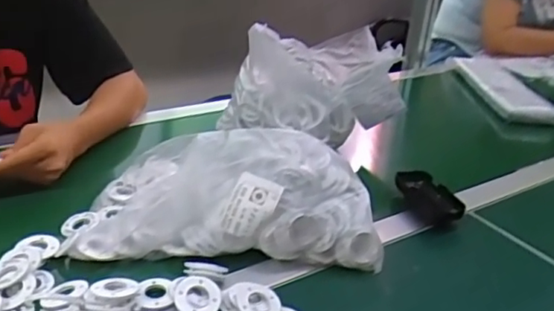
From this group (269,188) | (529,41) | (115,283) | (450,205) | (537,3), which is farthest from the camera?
(537,3)

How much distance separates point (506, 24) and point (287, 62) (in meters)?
1.09

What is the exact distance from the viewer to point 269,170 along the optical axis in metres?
0.64

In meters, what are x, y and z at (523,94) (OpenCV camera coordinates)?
(0.525, -0.131, 1.232)

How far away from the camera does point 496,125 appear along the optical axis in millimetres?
1139

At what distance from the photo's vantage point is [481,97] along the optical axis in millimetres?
1212

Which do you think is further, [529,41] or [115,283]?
[529,41]

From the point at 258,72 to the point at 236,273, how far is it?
0.929ft

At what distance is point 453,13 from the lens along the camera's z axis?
1829 millimetres

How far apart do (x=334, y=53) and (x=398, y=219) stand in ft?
0.89

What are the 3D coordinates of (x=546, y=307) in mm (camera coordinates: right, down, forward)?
(280, 158, 601)

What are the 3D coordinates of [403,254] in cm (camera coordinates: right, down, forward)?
(15.0, 11.7, 68.5)

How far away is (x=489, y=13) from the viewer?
5.453ft

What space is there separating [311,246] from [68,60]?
0.56 m

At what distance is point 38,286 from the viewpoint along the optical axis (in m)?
0.57

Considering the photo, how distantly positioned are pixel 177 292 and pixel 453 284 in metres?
0.32

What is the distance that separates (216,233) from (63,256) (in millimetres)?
162

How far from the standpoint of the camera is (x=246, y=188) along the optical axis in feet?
2.05

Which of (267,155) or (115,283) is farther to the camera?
(267,155)

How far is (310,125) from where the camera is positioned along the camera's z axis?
802 mm

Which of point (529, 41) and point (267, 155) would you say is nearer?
point (267, 155)

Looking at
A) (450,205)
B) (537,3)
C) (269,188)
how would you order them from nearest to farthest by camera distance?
(269,188), (450,205), (537,3)

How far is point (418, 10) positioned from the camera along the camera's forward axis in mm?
1309
